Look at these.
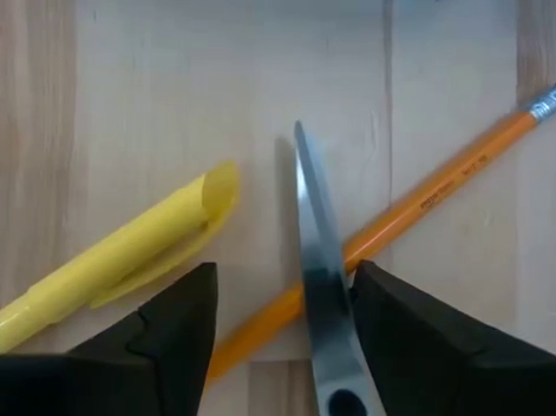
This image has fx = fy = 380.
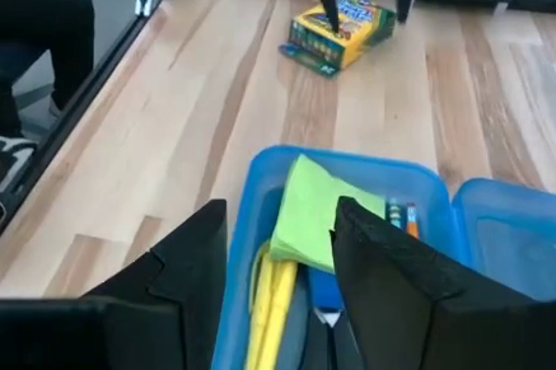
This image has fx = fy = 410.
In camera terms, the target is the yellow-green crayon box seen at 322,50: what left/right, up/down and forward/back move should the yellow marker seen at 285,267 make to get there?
right 2.2 in, up 7.1 in, forward 6.2 in

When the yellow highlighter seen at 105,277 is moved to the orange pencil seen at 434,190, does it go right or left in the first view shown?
right

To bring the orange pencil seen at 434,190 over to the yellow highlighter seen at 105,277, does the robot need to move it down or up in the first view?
down

